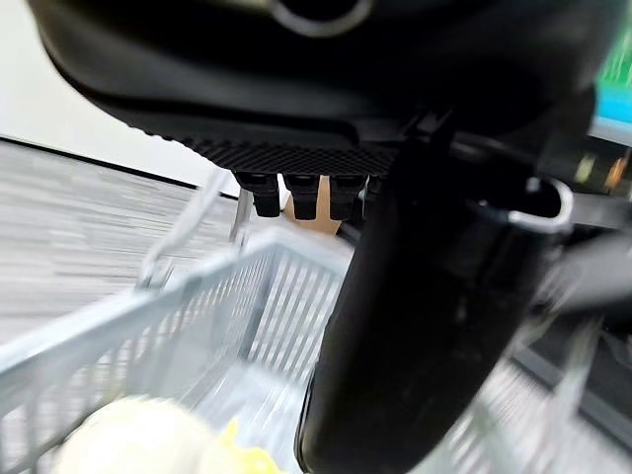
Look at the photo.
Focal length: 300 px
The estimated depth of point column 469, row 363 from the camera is 0.062 m.
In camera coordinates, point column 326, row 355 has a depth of 0.078 m.
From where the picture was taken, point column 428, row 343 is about 0.061 m away.
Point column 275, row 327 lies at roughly 0.389 m from the camera.
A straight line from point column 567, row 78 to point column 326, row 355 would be 0.072 m long.
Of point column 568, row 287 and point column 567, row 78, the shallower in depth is point column 567, row 78.
